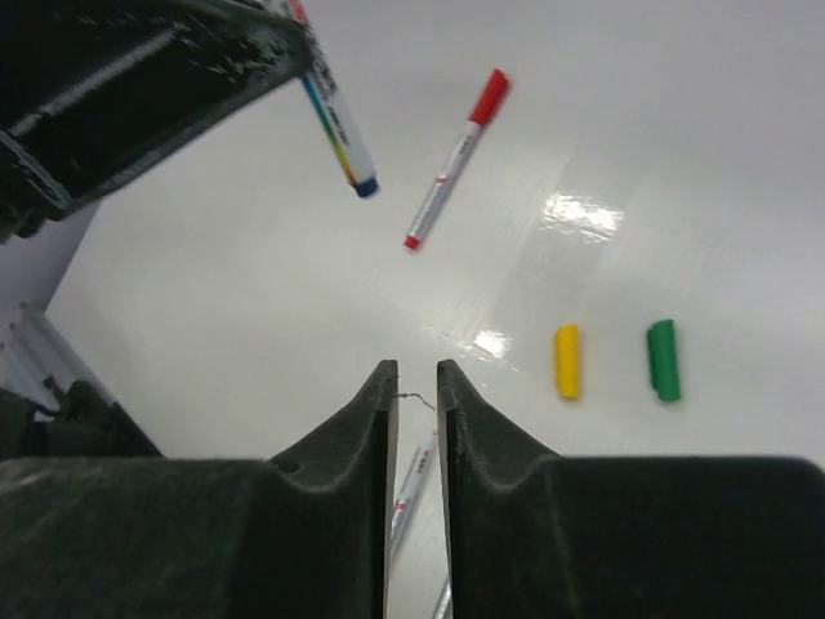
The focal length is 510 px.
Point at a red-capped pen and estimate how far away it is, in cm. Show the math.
Location: (496, 87)
Edge pixels: (411, 248), (504, 74)
Size in the image = √((504 - 411)² + (248 - 74)²) = 197 px
True size ≈ 13.9 cm
Distance = focal length · true size / size in the image = 510 · 13.9 / 197 = 36.0 cm
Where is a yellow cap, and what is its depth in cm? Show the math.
Location: (565, 342)
Edge pixels: (565, 325), (568, 399)
Size in the image = √((568 - 565)² + (399 - 325)²) = 74 px
True size ≈ 4.1 cm
Distance = focal length · true size / size in the image = 510 · 4.1 / 74 = 28.3 cm
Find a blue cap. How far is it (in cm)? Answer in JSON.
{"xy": [368, 187], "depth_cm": 18.1}
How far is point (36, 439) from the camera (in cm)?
41.5
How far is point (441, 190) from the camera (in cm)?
36.1
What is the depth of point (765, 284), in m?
0.254
